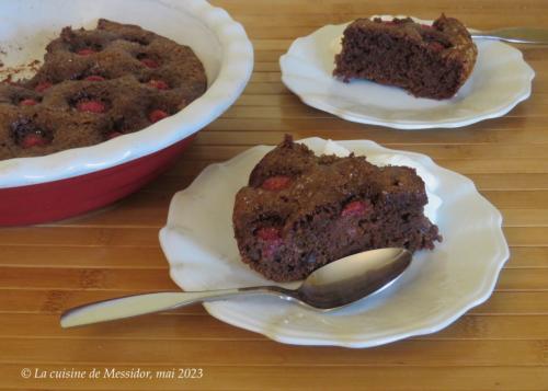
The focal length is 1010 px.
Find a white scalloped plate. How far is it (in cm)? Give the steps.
Location: (367, 315)
Edge pixels: (163, 250), (502, 263)
Span in pixels = sqrt((502 - 163)^2 + (263 - 250)^2) = 339 px
Real span ≈ 17.1 cm
Depth = focal length * real span / span in pixels = 1010 * 17.1 / 339 = 50.9 cm
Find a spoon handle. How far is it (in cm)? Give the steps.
Location: (155, 305)
Edge pixels: (60, 320), (288, 291)
Span in pixels = sqrt((288 - 60)^2 + (320 - 291)^2) = 230 px
Real span ≈ 10.8 cm
Depth = focal length * real span / span in pixels = 1010 * 10.8 / 230 = 47.4 cm
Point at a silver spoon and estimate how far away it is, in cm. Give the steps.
Location: (310, 290)
Edge pixels: (60, 320), (406, 267)
Span in pixels = sqrt((406 - 60)^2 + (320 - 267)^2) = 350 px
Real span ≈ 17.0 cm
Depth = focal length * real span / span in pixels = 1010 * 17.0 / 350 = 49.1 cm
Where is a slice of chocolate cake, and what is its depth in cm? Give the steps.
Location: (324, 211)
Edge pixels: (232, 218), (425, 203)
Span in pixels = sqrt((425 - 232)^2 + (218 - 203)^2) = 194 px
Real span ≈ 9.8 cm
Depth = focal length * real span / span in pixels = 1010 * 9.8 / 194 = 51.0 cm
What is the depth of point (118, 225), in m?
0.56
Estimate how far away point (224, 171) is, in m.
0.57
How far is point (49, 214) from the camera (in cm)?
54.9
